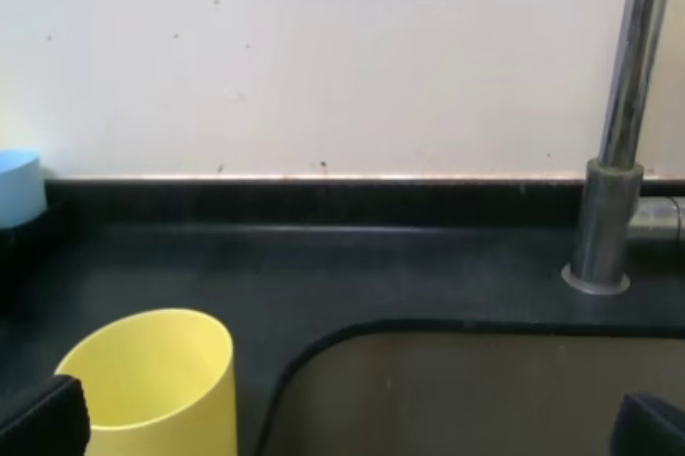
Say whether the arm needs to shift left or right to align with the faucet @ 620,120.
The side of the gripper that the faucet @ 620,120 is on is the right.
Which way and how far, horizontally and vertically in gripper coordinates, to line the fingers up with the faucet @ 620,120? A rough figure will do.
The sideways and vertical offset from the gripper's axis to the faucet @ 620,120 is 169 millimeters right and 34 millimeters down.
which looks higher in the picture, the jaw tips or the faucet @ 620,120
In the picture, the faucet @ 620,120 appears higher than the jaw tips.
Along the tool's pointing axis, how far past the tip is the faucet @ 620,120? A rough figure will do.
The remaining forward travel before the fingers are even with the faucet @ 620,120 is 276 millimeters.
